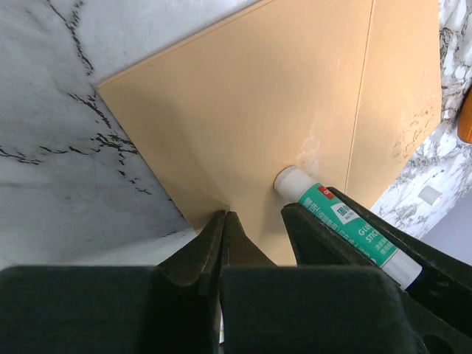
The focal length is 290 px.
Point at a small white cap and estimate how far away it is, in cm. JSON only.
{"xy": [400, 267], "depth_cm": 12.4}
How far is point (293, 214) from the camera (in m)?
0.147
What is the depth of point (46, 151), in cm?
8.3
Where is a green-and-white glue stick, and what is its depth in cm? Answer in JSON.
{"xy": [296, 186], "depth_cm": 15.0}
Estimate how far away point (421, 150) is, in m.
0.277
